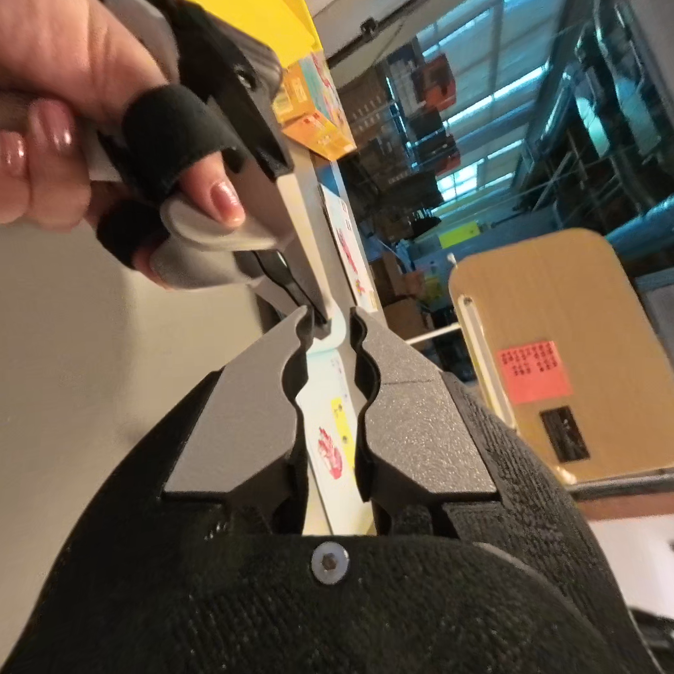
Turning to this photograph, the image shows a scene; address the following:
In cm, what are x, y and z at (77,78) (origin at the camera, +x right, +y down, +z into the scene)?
(-7.9, -7.8, 9.7)

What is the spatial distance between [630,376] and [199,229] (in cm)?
55.1

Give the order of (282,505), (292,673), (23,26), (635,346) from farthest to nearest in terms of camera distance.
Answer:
(635,346) > (282,505) > (23,26) > (292,673)

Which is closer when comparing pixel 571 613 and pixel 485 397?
pixel 571 613

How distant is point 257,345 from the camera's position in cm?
10.7

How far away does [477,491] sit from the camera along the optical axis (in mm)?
64

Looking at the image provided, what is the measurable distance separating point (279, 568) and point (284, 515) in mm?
204

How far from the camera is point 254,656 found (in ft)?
0.134

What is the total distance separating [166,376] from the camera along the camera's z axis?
0.185 meters

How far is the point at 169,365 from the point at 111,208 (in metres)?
0.089

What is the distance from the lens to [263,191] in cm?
13.5

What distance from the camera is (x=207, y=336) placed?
0.732 feet

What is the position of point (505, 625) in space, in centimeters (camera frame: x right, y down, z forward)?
(2.3, 3.9, 4.4)

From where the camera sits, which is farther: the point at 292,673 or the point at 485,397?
the point at 485,397

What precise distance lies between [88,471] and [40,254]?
0.328 ft

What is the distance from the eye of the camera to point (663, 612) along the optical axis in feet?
11.967

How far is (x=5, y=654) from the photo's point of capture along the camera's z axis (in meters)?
0.102

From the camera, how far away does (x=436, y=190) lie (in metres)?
3.701

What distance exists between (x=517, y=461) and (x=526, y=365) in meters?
0.451

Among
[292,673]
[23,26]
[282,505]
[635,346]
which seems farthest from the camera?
[635,346]

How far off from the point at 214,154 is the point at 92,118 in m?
0.041

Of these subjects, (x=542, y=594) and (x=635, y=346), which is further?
(x=635, y=346)

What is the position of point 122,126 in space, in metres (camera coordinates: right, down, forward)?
(-0.070, -0.069, 0.105)
